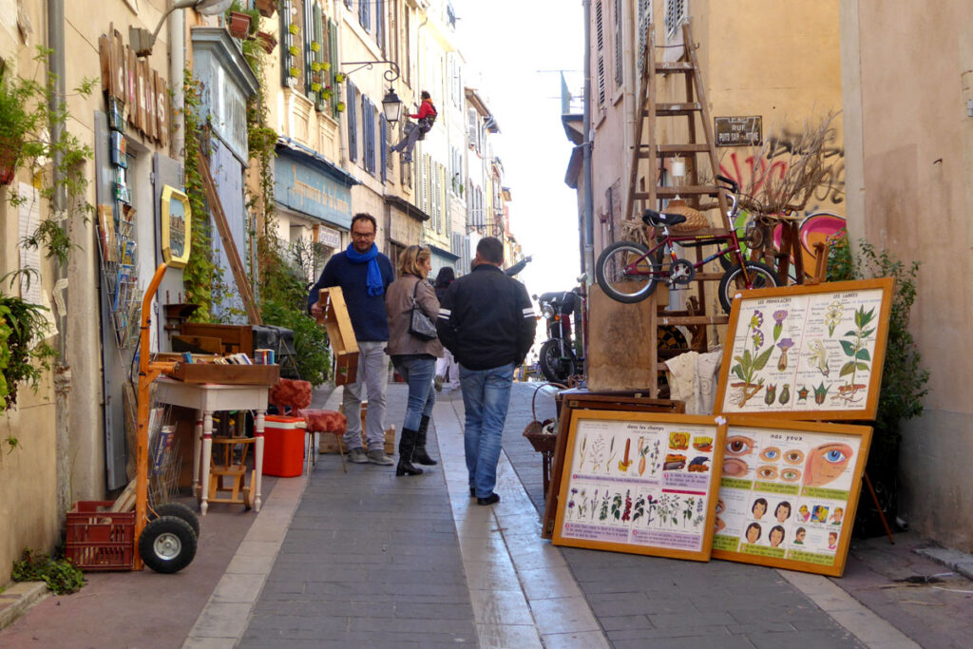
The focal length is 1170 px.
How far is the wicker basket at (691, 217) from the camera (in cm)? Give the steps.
Opposite edges: (663, 211), (709, 227)
Actual size ≈ 37.4 cm
Apparent size = √((709 − 663)² + (227 − 211)²) = 49 px
Depth = focal length × actual size / apparent size = 1170 × 37.4 / 49 = 893.0 cm
